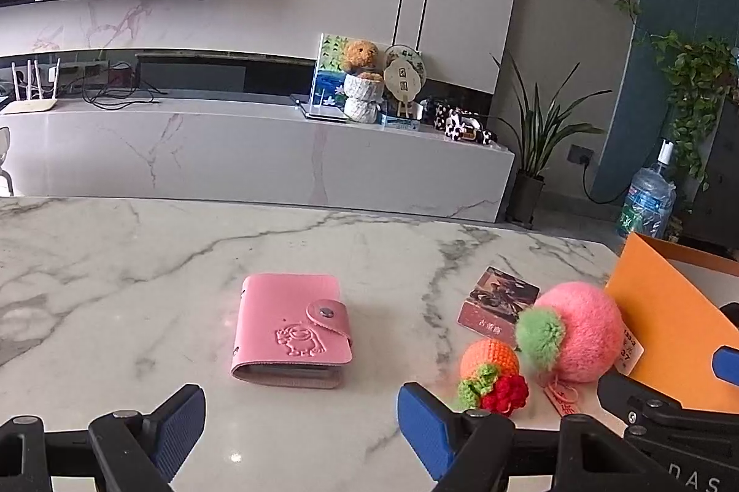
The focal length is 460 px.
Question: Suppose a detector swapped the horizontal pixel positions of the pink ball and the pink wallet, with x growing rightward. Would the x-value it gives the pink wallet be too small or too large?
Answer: Too large.

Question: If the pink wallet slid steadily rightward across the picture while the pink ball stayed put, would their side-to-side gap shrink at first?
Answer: Yes.

